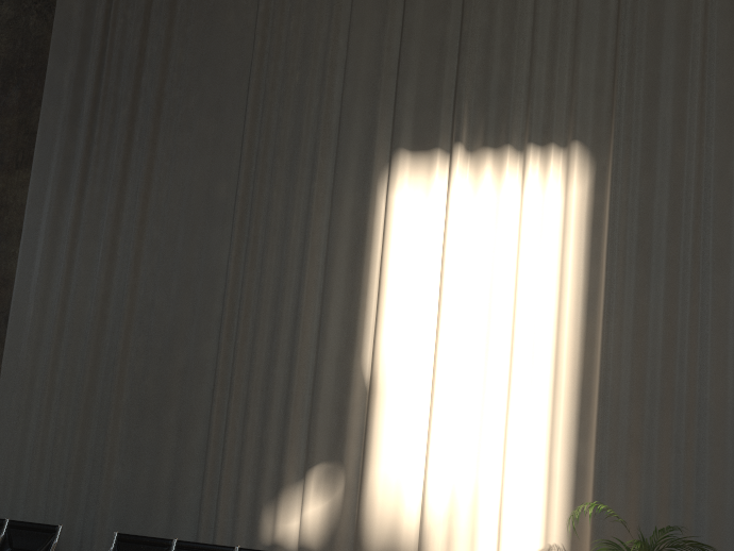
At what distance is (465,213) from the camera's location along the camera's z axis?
8.30m

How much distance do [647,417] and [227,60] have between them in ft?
17.6

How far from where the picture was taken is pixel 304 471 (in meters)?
8.30

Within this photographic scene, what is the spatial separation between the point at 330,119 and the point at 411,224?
4.53 ft

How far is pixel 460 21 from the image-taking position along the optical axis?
878 centimetres

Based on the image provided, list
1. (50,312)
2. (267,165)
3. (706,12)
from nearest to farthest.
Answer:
(706,12) → (267,165) → (50,312)

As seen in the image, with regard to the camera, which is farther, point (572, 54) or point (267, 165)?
point (267, 165)

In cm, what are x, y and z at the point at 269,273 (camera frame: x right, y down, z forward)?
(-91, -1, 884)

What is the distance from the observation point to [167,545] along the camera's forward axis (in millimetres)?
7719

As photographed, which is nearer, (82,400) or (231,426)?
(231,426)

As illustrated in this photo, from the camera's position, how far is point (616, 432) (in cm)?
731

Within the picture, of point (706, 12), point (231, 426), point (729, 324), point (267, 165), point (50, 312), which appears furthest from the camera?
point (50, 312)

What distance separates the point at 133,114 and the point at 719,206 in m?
5.84

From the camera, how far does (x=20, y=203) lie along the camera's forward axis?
10399 mm

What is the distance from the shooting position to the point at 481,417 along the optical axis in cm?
774

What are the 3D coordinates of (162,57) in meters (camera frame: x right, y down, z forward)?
(-2.08, -2.19, 9.86)

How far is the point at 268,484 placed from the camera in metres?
8.31

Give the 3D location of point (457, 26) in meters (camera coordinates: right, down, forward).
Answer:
(0.83, -2.25, 8.76)

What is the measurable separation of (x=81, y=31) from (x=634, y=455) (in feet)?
23.8

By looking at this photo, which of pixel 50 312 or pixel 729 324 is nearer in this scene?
pixel 729 324

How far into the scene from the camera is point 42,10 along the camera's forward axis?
10.9 m

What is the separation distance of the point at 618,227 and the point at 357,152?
251cm

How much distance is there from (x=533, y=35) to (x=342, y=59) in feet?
6.08
